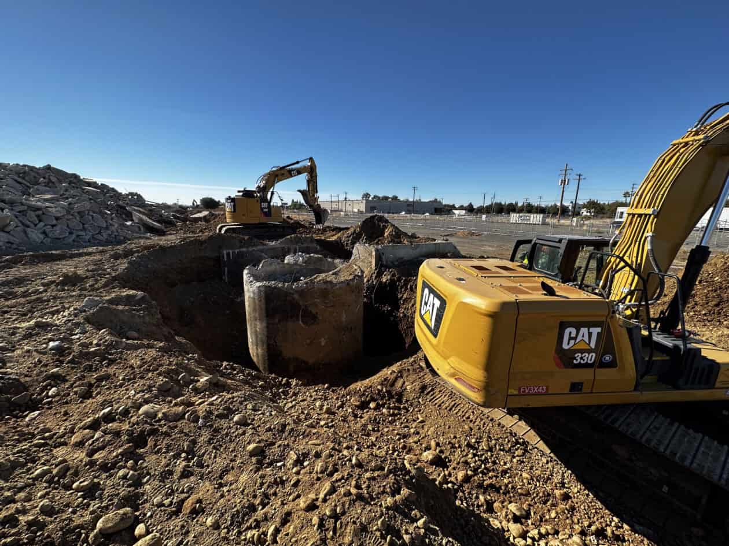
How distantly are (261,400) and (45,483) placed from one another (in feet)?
5.32

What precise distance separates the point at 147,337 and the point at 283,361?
6.90 feet

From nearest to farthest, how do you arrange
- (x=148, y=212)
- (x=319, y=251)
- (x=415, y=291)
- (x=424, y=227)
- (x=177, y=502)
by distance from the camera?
(x=177, y=502) → (x=415, y=291) → (x=319, y=251) → (x=148, y=212) → (x=424, y=227)

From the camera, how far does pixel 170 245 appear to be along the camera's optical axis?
10.8 metres

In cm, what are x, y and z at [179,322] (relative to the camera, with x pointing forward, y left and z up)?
(760, 421, -112)

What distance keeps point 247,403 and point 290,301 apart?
9.02ft

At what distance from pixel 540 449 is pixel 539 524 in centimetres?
87

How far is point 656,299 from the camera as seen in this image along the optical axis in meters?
3.39

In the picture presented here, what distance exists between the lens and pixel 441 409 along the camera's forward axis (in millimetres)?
4070

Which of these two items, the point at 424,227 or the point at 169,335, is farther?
the point at 424,227

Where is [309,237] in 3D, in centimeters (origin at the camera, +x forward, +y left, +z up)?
(1390, 229, 147)

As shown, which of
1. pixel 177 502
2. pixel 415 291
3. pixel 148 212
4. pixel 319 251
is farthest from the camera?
pixel 148 212

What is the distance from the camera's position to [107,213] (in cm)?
1559

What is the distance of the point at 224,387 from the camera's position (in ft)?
11.3

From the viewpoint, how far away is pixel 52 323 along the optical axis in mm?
4176

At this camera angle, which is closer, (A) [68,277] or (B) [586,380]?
(B) [586,380]

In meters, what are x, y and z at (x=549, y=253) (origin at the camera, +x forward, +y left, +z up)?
(4.00, -2.22, 0.23)

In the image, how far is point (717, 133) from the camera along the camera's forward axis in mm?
3436

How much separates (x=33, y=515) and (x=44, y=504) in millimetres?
66

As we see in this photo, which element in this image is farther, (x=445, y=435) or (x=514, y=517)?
(x=445, y=435)

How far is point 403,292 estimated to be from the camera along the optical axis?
8078mm

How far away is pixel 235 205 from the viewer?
1489cm

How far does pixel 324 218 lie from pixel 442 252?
10.4m
